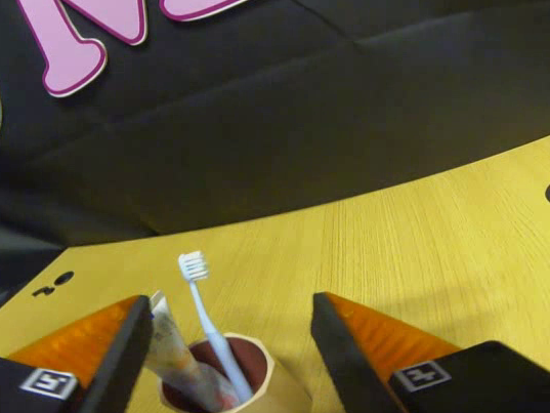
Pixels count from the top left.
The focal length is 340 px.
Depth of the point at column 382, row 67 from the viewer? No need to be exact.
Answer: The depth is 32 cm.
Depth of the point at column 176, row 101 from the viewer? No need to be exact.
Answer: The depth is 36 cm.
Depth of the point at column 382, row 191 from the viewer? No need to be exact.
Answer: The depth is 44 cm.
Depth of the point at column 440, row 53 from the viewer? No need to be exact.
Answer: The depth is 30 cm.
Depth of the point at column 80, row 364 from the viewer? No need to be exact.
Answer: The depth is 8 cm.
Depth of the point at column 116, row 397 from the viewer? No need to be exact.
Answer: The depth is 8 cm.
